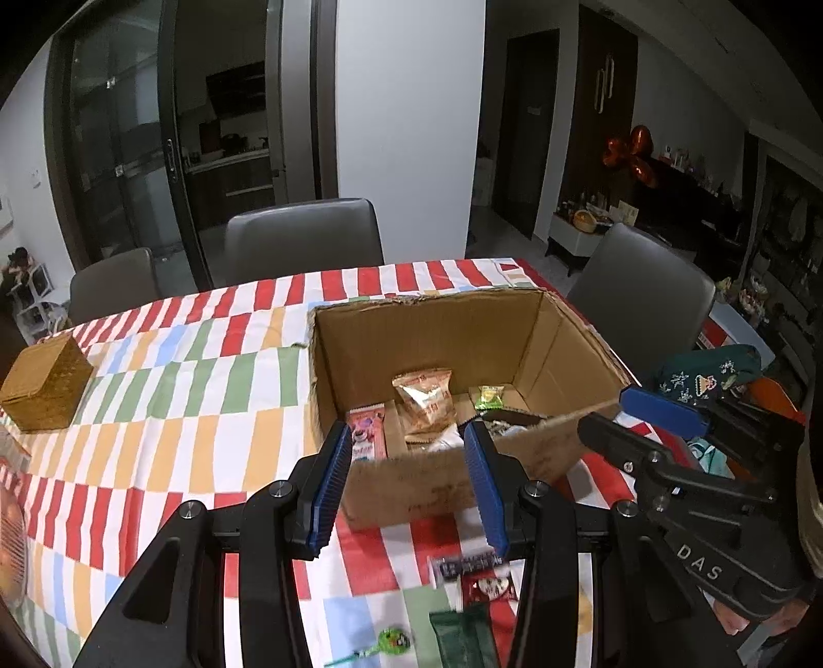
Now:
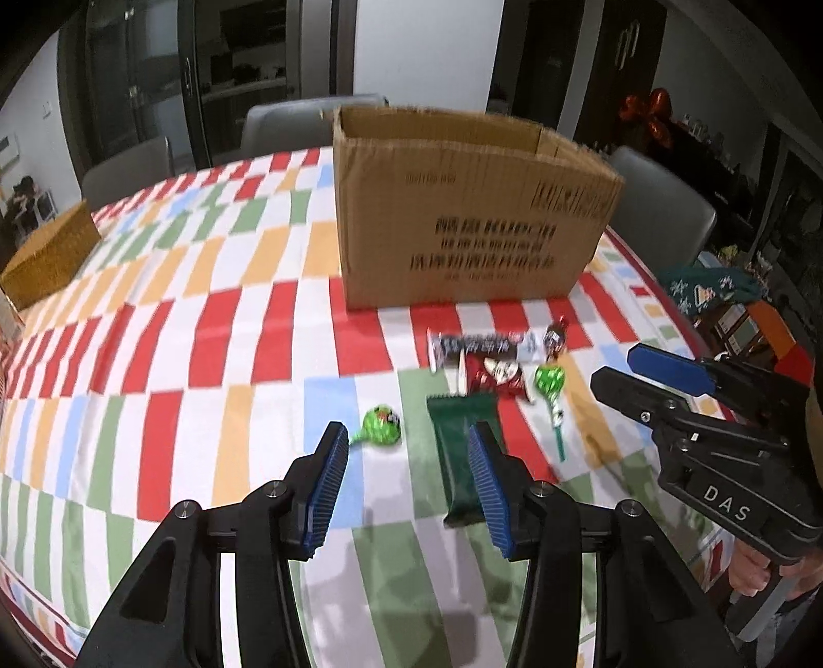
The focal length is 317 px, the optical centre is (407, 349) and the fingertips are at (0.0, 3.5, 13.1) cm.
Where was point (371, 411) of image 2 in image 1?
[383, 634]
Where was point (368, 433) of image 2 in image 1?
[383, 651]
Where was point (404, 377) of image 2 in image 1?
[409, 595]
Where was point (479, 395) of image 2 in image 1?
[473, 606]
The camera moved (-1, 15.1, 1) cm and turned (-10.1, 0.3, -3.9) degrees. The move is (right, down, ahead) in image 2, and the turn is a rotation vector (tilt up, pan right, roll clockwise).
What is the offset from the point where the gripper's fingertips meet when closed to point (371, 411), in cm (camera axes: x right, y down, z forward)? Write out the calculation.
Same point in image 1: (383, 634)
Lens distortion: too large to triangulate
Depth by eye ~ 19.7 cm
Right of the camera = (x - centre x) * depth / focal length = (371 - 407) * 19.7 / 317 = -2.2 cm
Down from the camera = (y - centre y) * depth / focal length = (411 - 349) * 19.7 / 317 = 3.9 cm
Offset = (right, down, depth) - fingertips = (-2.2, 3.9, 19.7) - (0.0, 3.5, 13.1) = (-2.2, 0.4, 6.6) cm
Between the fingers? no
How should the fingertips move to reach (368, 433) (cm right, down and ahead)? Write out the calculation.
Same point in image 1: (383, 651)
Lens distortion: too large to triangulate
Depth by eye ~ 19.3 cm
Right of the camera ~ -2.5 cm
Down from the camera ~ 5.2 cm
Offset = (right, down, depth) - fingertips = (-2.5, 5.2, 19.3) - (0.0, 3.5, 13.1) = (-2.5, 1.7, 6.2) cm
Between the fingers? no
